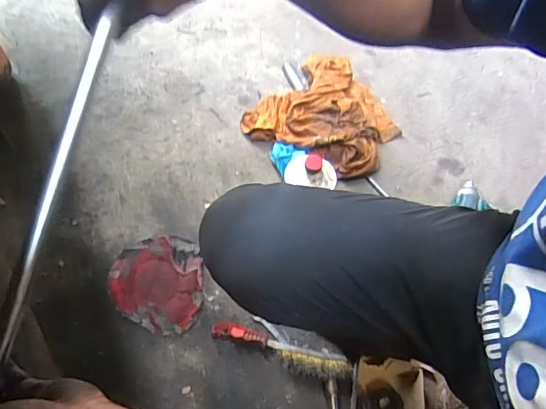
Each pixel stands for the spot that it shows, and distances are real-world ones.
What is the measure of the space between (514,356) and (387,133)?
0.760 metres

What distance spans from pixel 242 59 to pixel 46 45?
47.5 centimetres

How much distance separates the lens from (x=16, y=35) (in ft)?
3.590

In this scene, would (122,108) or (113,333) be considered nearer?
(113,333)

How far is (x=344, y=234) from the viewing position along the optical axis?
1.352 ft

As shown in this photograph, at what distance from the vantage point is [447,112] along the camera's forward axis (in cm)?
109.2

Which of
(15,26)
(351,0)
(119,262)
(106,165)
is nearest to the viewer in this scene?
(351,0)

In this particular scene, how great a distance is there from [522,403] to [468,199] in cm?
64.3

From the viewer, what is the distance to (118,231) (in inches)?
34.00

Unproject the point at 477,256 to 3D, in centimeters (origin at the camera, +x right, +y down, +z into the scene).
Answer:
(20.3, 5.1, 44.4)

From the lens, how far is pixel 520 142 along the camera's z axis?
41.45 inches

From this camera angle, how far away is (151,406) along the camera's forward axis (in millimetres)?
707

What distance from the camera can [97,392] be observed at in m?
0.332

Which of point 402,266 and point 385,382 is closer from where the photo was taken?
point 402,266

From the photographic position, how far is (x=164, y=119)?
40.21 inches

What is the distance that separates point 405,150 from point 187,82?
0.537 meters

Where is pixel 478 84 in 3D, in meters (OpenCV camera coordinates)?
(0.522, -0.306, 1.139)

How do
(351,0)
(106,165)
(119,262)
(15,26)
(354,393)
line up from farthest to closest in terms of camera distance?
(15,26) → (106,165) → (119,262) → (354,393) → (351,0)

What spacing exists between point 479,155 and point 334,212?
0.747 meters

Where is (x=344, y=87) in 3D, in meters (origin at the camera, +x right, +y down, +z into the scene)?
(0.170, -0.281, 1.071)

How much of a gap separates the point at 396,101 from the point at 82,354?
0.870 meters

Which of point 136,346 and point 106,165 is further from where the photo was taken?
point 106,165

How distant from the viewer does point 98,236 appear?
850 millimetres
